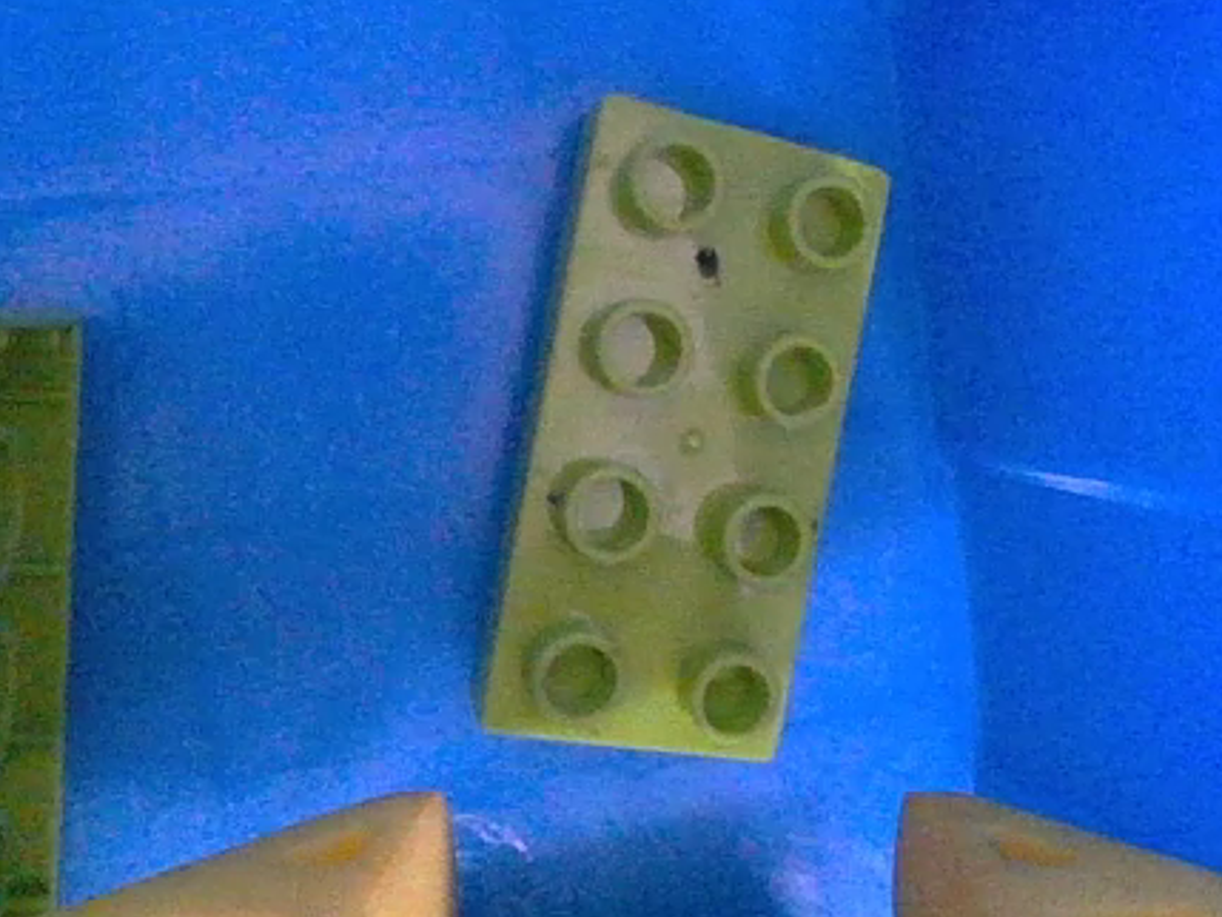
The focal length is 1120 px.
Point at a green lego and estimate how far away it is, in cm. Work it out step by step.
Location: (696, 377)
Edges: (623, 744), (746, 133)
Apparent size = √((746 − 623)² + (744 − 133)²) = 623 px
Physical size ≈ 6.2 cm
Distance from the camera = focal length × physical size / apparent size = 1120 × 6.2 / 623 = 11.1 cm
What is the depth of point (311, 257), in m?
0.108
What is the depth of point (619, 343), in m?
0.110
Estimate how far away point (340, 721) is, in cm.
11.3
